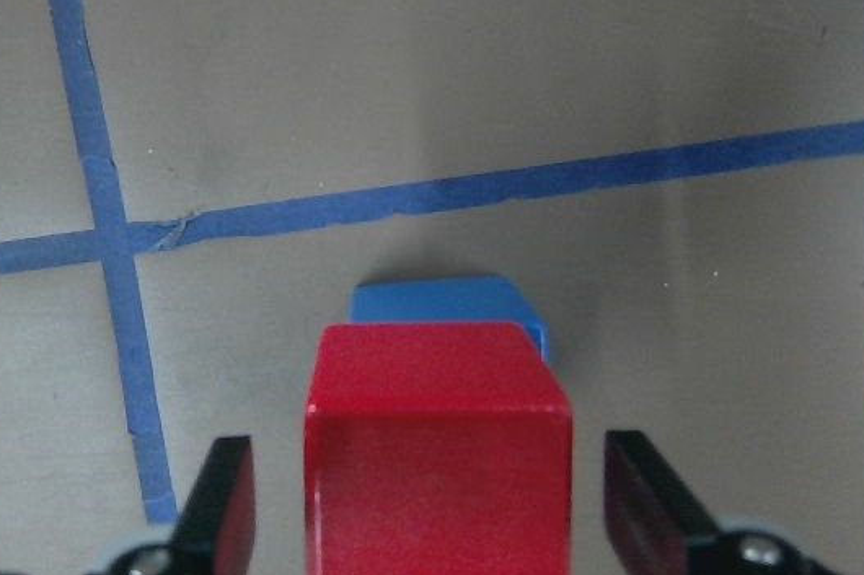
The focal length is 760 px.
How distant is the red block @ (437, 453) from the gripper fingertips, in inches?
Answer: about 0.9in
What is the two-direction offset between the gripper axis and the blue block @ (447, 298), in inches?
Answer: 0.4in right / 0.9in up
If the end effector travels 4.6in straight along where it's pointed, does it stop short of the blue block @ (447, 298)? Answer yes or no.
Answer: no
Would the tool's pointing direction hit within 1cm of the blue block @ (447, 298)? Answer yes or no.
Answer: no
